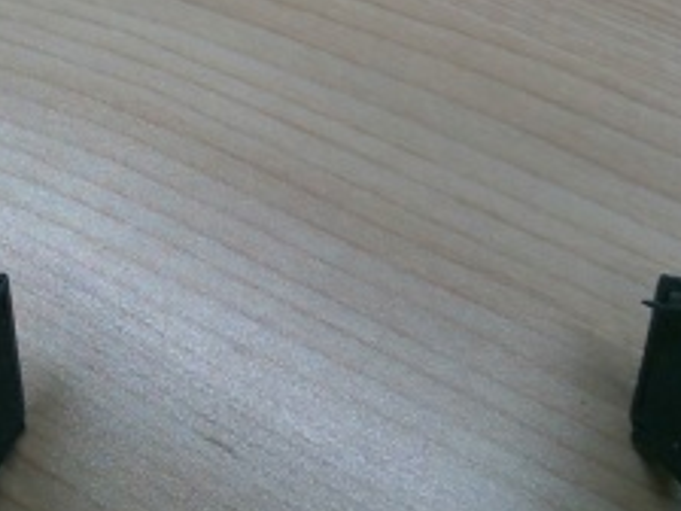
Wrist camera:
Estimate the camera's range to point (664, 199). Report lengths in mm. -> 133 mm
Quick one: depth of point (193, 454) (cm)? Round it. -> 10 cm
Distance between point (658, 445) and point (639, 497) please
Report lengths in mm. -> 19 mm
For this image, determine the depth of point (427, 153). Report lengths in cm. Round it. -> 13 cm
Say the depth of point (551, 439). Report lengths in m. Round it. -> 0.11 m
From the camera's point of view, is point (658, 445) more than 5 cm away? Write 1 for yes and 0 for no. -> 1
